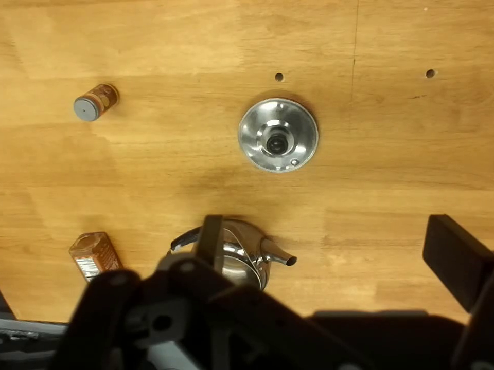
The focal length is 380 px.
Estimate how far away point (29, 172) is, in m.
0.533
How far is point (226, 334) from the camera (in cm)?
9.2
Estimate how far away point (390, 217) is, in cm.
50.0
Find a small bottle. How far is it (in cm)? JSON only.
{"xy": [99, 99], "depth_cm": 41.6}
